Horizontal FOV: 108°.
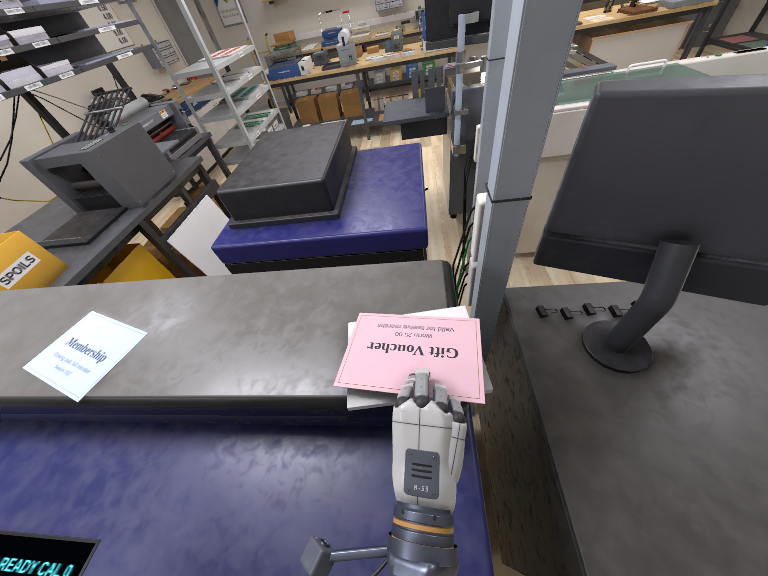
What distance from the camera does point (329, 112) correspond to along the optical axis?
165.09 inches

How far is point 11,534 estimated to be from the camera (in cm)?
49.9

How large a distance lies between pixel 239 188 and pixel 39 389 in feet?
2.582

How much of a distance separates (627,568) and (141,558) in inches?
30.90

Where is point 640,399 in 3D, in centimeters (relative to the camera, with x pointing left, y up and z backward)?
(-55.5, -24.1, -60.7)

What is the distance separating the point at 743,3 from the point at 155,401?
318.53 inches

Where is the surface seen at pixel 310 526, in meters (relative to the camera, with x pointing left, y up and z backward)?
(0.117, -0.378, -0.444)

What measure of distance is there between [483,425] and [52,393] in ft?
4.639

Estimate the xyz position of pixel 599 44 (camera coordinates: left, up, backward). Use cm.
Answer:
(-248.0, 280.2, -322.5)

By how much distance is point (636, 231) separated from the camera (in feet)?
1.792

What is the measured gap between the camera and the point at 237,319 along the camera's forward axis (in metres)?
0.568

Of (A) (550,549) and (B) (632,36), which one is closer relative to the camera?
(A) (550,549)

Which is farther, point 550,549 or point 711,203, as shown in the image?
point 550,549

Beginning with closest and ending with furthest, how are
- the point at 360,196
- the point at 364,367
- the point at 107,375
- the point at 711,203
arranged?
the point at 364,367, the point at 711,203, the point at 107,375, the point at 360,196

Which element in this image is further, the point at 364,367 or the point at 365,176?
the point at 365,176

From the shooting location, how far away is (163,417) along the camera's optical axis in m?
0.542

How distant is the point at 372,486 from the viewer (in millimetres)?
466

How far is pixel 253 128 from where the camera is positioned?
2.879 meters

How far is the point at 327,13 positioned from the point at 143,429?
6693 mm

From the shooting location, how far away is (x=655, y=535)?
0.473 m

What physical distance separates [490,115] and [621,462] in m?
1.406

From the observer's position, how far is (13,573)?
0.461m

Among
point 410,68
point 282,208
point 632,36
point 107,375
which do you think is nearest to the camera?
point 107,375
